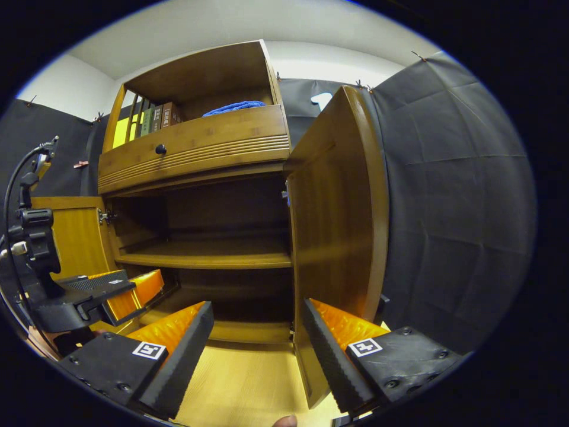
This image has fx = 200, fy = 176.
In the depth comparison of the spot at (259, 279) and the spot at (244, 123), the closer one is the spot at (244, 123).
Measured from the camera, the spot at (336, 261) is six inches away.
Of the spot at (357, 337) and the spot at (220, 273), the one nearer the lens is the spot at (357, 337).
Relative to the camera, the spot at (188, 324) sits at a depth of four inches.
From the lens, the spot at (347, 327) is about four inches away.
